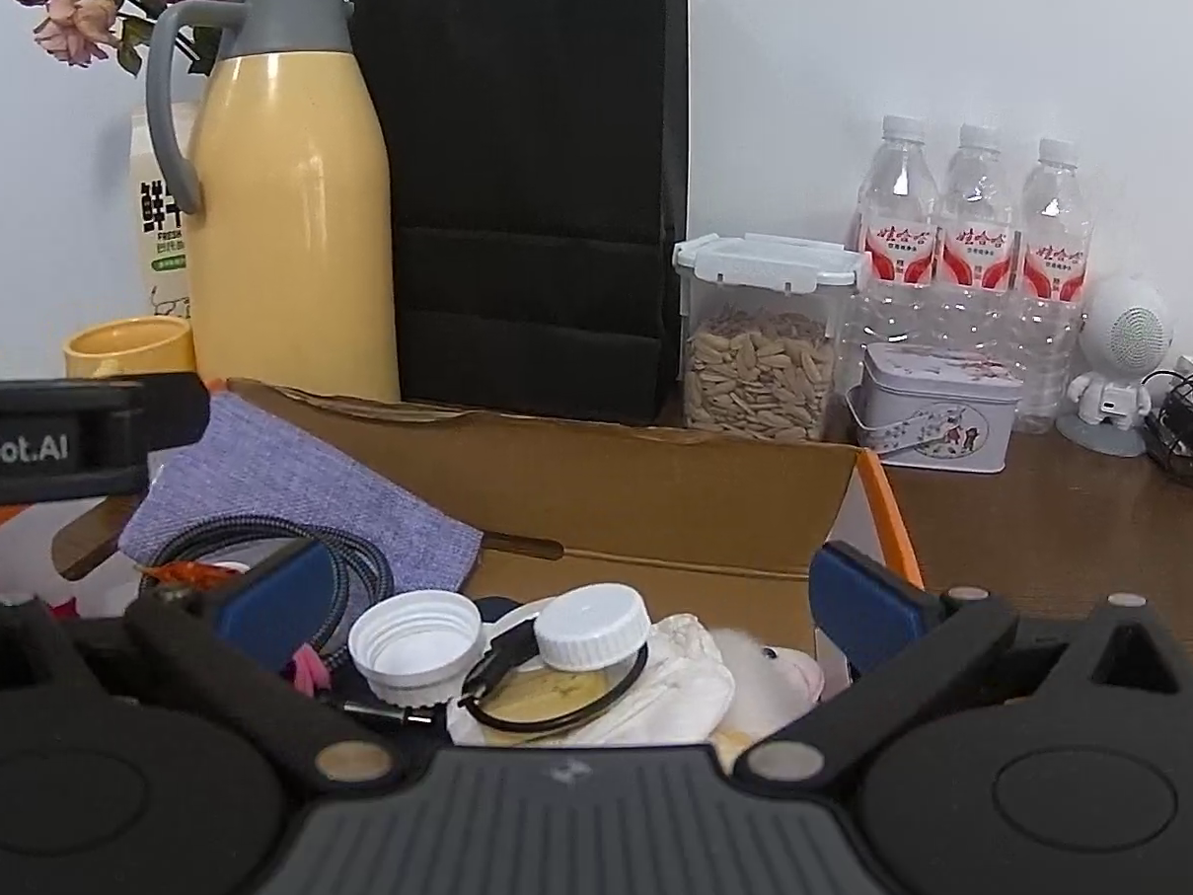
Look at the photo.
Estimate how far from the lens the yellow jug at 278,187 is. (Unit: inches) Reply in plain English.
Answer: Relative to the camera, the yellow jug at 278,187 sits at a depth of 15.4 in.
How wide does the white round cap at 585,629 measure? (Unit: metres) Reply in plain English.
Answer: To fit around the white round cap at 585,629, the fingers should spread 0.029 m.
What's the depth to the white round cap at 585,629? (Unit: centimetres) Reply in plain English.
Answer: The white round cap at 585,629 is at a depth of 17.7 cm.
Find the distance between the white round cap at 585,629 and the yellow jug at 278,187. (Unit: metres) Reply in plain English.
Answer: The real-world distance between the white round cap at 585,629 and the yellow jug at 278,187 is approximately 0.325 m.
